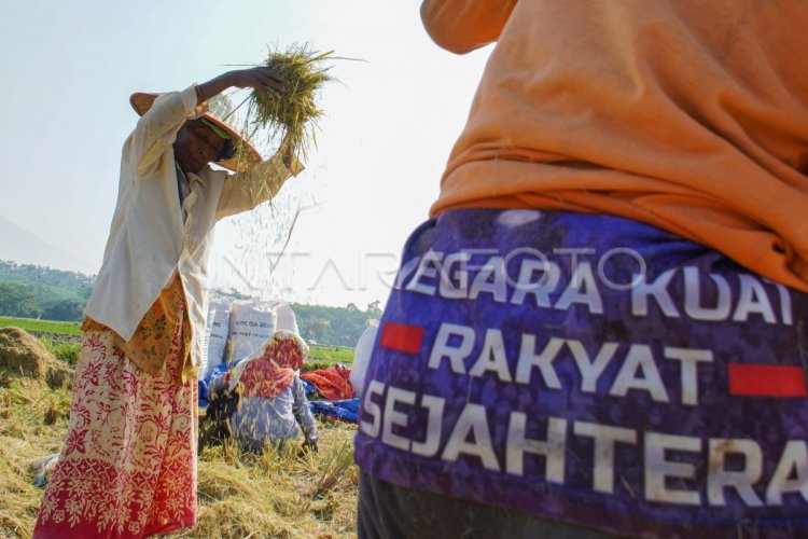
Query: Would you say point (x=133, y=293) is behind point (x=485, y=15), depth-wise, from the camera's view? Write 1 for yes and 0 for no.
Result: 1
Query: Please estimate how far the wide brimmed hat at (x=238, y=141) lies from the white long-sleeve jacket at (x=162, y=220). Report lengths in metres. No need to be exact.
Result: 0.4 metres
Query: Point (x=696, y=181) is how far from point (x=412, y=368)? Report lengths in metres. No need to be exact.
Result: 0.6 metres
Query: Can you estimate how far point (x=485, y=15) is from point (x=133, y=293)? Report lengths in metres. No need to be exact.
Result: 1.6 metres
